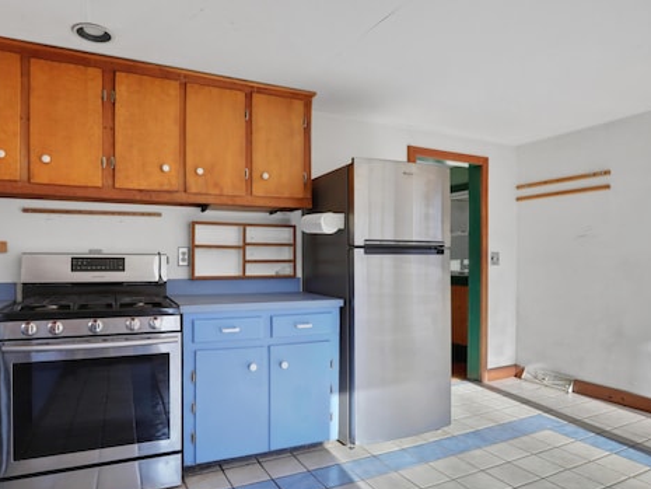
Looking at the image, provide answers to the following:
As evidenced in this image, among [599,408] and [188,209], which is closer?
[188,209]

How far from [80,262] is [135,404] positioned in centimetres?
95

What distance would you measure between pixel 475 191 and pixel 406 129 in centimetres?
102

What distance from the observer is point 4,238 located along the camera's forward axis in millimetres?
2566

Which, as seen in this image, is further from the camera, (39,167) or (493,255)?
(493,255)

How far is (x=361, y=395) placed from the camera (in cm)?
276

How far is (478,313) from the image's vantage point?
4328 millimetres

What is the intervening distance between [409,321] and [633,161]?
2.38m

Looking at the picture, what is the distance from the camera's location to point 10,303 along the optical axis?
242 centimetres

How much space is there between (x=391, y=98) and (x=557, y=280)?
2369mm

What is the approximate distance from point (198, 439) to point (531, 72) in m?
2.94

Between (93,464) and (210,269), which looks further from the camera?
(210,269)

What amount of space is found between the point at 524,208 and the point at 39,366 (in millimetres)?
4257

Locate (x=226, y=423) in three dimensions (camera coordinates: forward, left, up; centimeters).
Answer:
(245, 56, -101)

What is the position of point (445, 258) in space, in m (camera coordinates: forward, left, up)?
(3.04, -0.81, -0.10)

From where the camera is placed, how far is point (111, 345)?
2133 millimetres

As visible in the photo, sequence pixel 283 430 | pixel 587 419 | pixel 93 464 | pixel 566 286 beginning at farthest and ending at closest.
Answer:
pixel 566 286 → pixel 587 419 → pixel 283 430 → pixel 93 464

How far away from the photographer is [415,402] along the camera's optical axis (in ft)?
9.59

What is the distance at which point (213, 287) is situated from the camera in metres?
3.05

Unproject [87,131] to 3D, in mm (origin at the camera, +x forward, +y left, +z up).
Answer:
(2490, 1331, 631)

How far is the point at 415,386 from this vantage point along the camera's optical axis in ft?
9.58

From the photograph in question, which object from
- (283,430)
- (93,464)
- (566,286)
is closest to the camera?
(93,464)

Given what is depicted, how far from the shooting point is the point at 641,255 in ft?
11.9
